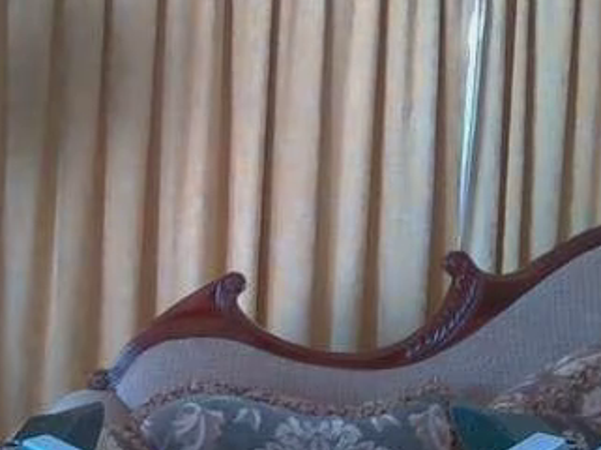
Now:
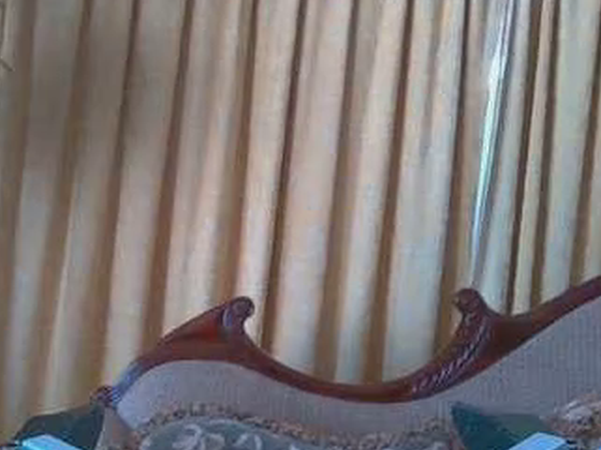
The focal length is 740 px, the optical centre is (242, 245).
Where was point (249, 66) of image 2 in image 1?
[227, 39]
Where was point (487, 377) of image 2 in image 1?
[480, 338]
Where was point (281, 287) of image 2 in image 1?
[272, 259]
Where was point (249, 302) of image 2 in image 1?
[241, 277]
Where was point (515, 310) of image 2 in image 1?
[505, 269]
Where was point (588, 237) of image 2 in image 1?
[574, 191]
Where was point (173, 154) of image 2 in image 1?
[156, 133]
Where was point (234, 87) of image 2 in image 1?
[214, 61]
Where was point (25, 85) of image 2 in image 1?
[2, 71]
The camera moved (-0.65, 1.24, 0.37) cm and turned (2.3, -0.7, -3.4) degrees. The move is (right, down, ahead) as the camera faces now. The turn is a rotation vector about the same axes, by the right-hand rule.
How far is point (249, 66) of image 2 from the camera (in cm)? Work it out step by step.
Match in image 1: (227, 39)
Lens distortion: small
Without the rotation = (227, 39) rotated by (-2.3, 0.7, 3.4) degrees = (247, 70)
Disparity in y = 70 - 66 = 4 px, too small to triangulate
Depth by eye ≈ 234.4 cm
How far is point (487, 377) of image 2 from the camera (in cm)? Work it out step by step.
Match in image 1: (480, 338)
Lens distortion: small
Without the rotation = (480, 338) rotated by (-2.3, 0.7, 3.4) degrees = (485, 383)
Disparity in y = 383 - 377 = 6 px, too small to triangulate
Depth by eye ≈ 177.5 cm
